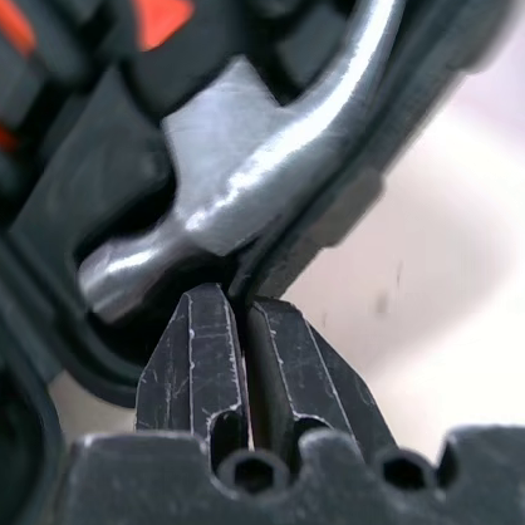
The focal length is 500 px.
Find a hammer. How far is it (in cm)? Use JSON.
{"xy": [268, 167], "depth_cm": 9.7}
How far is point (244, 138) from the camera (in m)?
0.10
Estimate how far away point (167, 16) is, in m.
0.11
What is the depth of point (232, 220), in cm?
9.8
